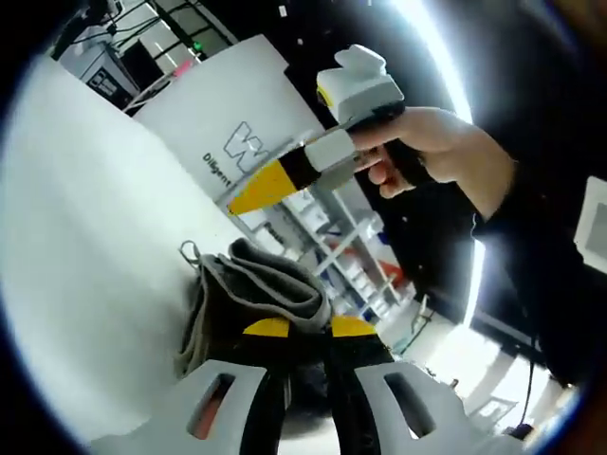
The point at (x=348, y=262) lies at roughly 3.24 meters from the camera.
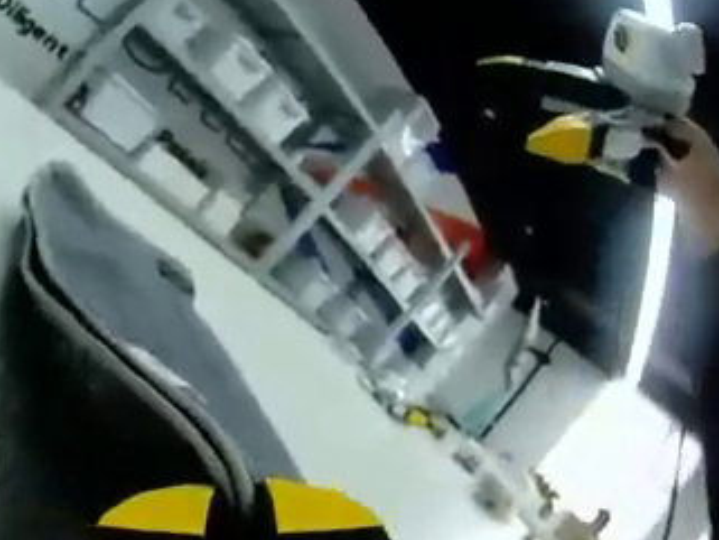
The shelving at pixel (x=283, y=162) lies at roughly 2.52 meters from the camera.
